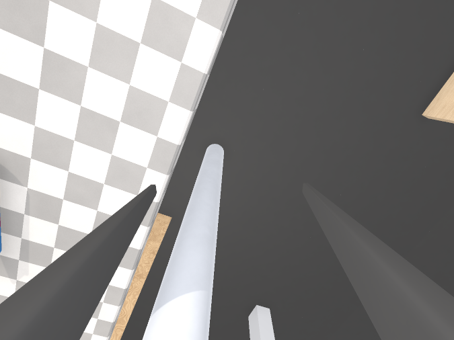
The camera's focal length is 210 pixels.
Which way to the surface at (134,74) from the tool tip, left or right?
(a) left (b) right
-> (a) left
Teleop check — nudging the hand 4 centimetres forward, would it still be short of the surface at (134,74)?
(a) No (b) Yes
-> (b) Yes
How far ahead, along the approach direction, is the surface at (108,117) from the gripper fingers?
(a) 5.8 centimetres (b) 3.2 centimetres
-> (a) 5.8 centimetres
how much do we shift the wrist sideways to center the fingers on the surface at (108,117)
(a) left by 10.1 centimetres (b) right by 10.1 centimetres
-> (a) left by 10.1 centimetres
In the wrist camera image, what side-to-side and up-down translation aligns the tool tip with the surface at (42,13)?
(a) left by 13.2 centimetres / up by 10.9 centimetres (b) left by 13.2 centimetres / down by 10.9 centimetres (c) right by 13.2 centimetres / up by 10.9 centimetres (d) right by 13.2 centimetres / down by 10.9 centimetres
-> (a) left by 13.2 centimetres / up by 10.9 centimetres
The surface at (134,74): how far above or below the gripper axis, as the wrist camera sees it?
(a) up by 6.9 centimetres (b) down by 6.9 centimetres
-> (a) up by 6.9 centimetres
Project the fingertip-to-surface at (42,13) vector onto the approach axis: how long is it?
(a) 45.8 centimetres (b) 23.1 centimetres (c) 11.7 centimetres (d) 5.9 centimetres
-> (d) 5.9 centimetres
